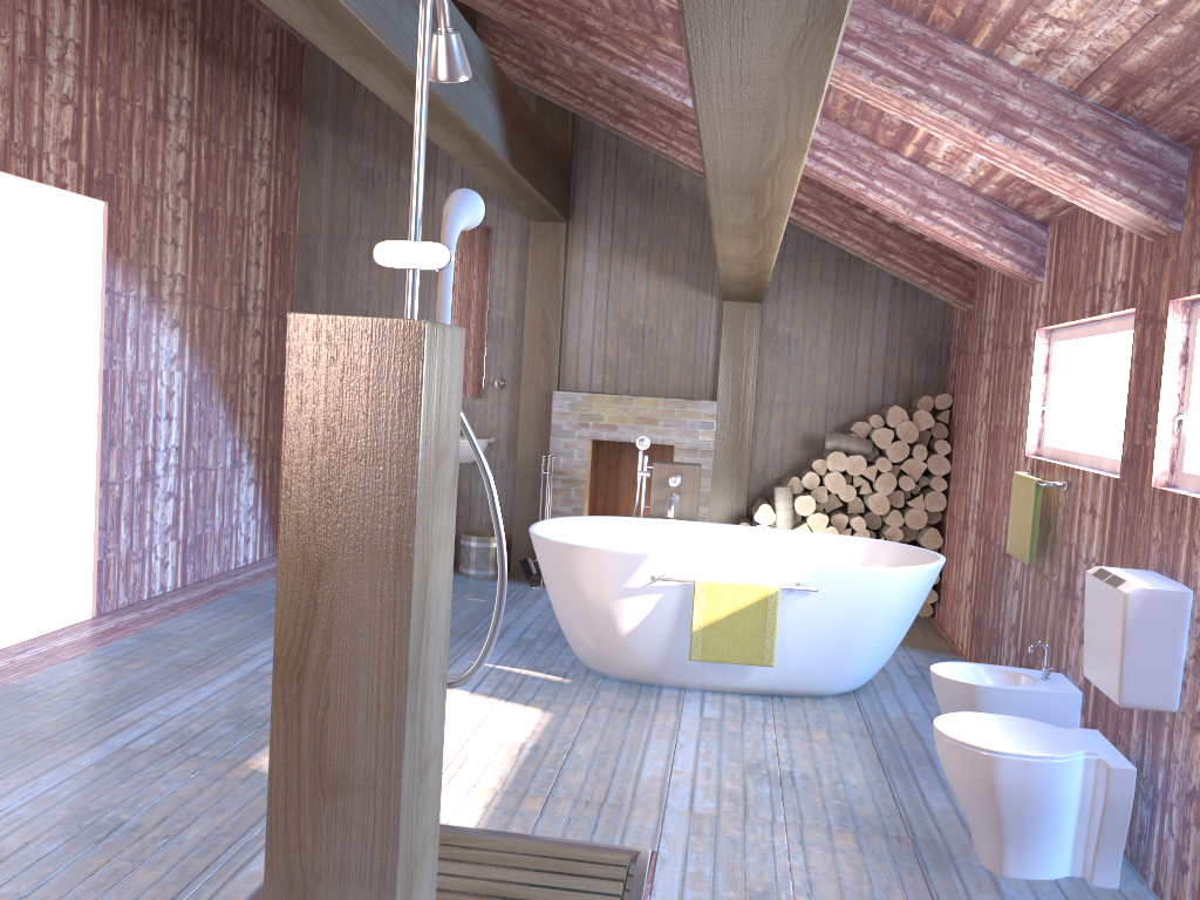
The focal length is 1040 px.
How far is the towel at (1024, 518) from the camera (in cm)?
443.2
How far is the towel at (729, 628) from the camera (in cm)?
450.2
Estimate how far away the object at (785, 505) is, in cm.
671.6
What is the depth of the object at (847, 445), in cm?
670.8
